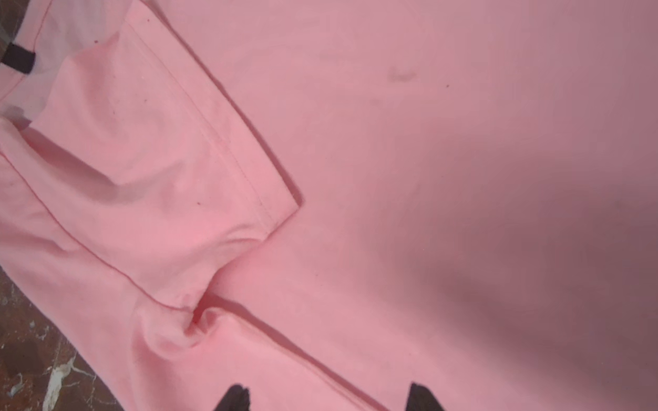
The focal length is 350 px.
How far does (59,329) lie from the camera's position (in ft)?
0.739

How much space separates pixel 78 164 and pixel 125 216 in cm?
5.6

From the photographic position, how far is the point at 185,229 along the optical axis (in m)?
0.208

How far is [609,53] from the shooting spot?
0.537 feet

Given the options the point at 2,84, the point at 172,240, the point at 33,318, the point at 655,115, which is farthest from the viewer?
the point at 2,84

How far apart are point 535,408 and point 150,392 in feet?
0.646

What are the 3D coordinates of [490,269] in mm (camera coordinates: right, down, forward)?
(75, 28, 166)

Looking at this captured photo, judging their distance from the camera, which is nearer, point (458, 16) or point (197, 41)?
point (458, 16)

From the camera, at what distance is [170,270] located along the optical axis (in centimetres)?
20.5

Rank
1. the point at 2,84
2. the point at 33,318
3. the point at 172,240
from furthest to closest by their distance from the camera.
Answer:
the point at 2,84, the point at 33,318, the point at 172,240

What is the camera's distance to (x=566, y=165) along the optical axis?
16.3 centimetres

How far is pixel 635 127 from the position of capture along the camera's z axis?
158mm

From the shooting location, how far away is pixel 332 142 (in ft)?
0.629

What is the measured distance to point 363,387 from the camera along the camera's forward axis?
17.5 cm

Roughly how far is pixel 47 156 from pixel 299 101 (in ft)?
0.587

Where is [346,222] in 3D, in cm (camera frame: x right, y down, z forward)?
(0.9, 0.8, 18.5)

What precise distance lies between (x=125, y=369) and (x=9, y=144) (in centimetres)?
17.0

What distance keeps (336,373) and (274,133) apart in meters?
0.124

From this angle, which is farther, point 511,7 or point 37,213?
point 37,213

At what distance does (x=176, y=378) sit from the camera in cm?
20.0

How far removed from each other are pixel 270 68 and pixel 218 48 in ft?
0.128

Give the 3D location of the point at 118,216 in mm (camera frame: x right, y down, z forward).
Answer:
(-130, 6, 217)

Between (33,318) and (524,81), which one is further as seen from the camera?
(33,318)
